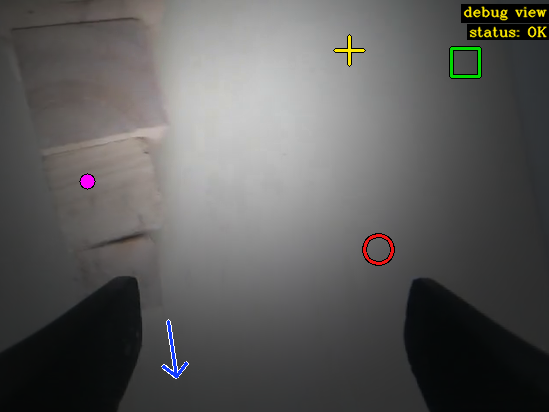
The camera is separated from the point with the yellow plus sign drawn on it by 0.342 m.
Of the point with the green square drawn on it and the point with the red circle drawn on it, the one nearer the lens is the point with the red circle drawn on it.
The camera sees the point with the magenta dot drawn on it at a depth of 0.217 m.
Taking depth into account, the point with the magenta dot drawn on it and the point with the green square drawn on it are 0.336 m apart.
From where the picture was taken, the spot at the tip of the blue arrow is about 0.274 m away.
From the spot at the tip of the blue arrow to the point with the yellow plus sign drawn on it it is 0.270 m.
